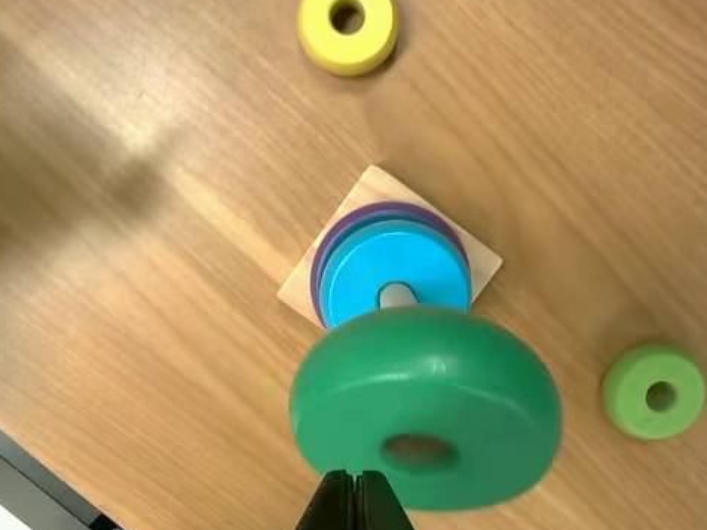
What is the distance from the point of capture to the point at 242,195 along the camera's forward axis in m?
0.307

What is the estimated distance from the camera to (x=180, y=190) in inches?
12.09

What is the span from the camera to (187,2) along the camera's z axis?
29.5cm

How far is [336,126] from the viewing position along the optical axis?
303 millimetres

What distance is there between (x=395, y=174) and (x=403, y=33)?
70 mm

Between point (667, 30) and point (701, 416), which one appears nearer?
point (667, 30)

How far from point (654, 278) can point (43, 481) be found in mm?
396

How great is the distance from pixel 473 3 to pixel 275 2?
0.325 ft

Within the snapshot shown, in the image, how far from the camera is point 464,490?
13.4 cm

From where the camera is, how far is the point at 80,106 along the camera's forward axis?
301mm

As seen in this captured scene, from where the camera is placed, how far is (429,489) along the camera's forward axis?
0.135 meters

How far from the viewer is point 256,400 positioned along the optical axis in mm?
322

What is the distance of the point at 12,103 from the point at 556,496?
0.370m

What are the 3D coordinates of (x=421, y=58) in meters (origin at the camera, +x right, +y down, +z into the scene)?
(0.034, -0.105, 0.299)

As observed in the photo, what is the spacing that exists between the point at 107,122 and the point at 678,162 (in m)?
0.300

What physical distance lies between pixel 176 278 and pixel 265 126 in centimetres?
9.4

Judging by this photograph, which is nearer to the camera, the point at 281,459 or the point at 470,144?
the point at 470,144

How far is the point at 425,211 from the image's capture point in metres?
0.275

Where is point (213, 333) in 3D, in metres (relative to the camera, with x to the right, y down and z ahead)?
(-0.077, 0.038, 0.317)

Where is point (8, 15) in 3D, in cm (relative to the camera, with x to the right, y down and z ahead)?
(-17.5, -12.7, 29.5)
